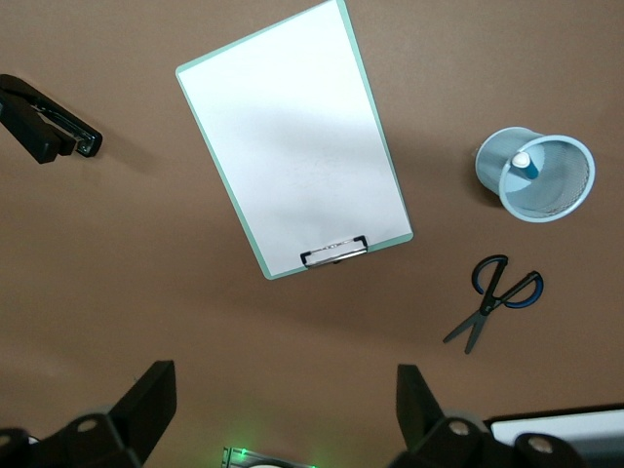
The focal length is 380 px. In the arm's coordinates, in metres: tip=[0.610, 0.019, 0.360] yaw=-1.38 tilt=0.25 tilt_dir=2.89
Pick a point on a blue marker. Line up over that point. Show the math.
Blue marker: pixel (521, 161)
Spot straight below the gripper: (332, 189)
Offset right in the image ≈ 0.185 m
Offset up in the image ≈ 0.056 m
Image right, in the arm's axes = (cos(yaw), sin(yaw)) = (cos(-1.38), sin(-1.38)) = (0.190, -0.982)
Image up, in the arm's axes = (-sin(yaw), cos(yaw)) = (0.982, 0.190)
Move = offset right * image right + offset up * image up = 0.185 * (0.190, -0.982) + 0.056 * (0.982, 0.190) = (0.090, -0.171) m
Target = tip + move = (0.610, 0.019) + (0.090, -0.171) = (0.700, -0.152) m
Length of the move = sqrt(0.090^2 + (-0.171)^2) = 0.193 m
Lined up before moving (within 0.02 m)? 0.193 >= 0.02, so no
